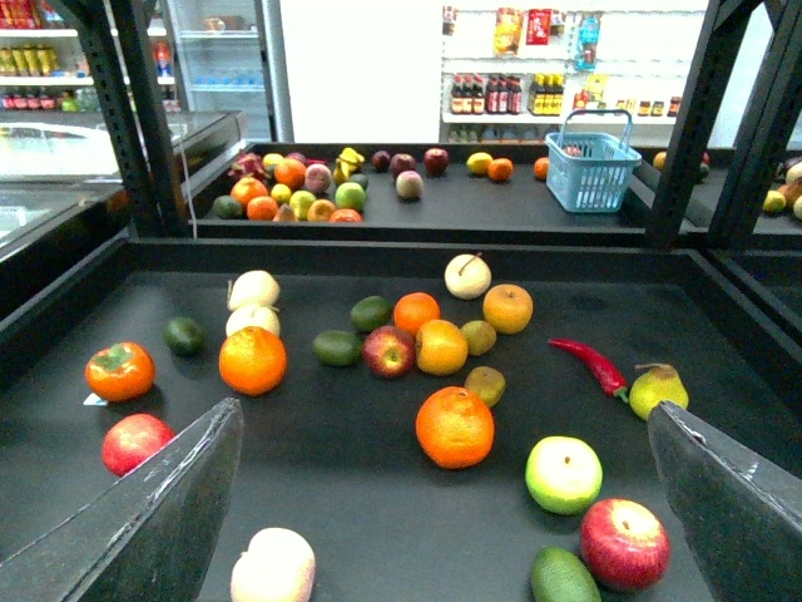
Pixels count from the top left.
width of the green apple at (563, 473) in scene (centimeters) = 8
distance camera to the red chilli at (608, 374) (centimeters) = 75
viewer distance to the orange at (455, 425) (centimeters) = 59
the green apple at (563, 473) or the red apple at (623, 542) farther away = green apple
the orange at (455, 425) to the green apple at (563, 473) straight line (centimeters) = 13
